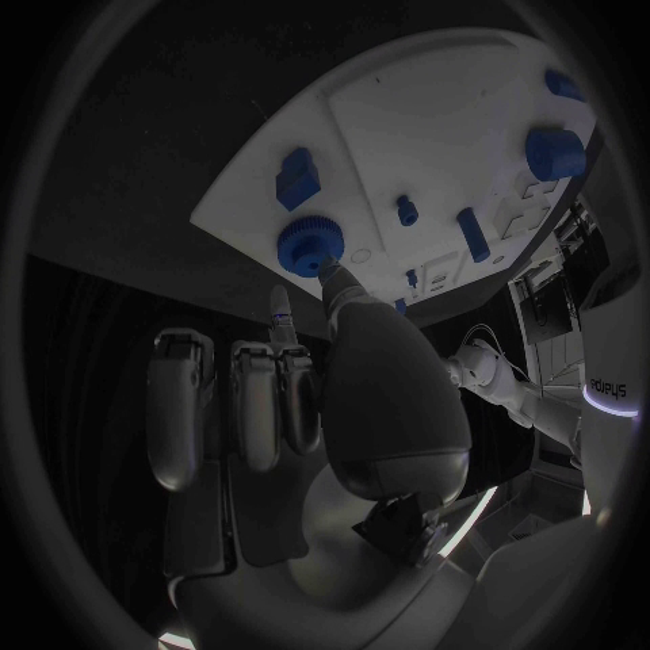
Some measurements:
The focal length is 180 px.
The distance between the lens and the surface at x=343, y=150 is 0.089 metres.
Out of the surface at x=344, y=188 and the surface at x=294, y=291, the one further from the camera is the surface at x=294, y=291.
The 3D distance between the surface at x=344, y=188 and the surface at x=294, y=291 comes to 0.151 metres.
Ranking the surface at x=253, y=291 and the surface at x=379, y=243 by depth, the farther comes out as the surface at x=253, y=291.
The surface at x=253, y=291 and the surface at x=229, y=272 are 0.049 metres apart.
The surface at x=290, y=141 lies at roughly 0.081 metres from the camera.
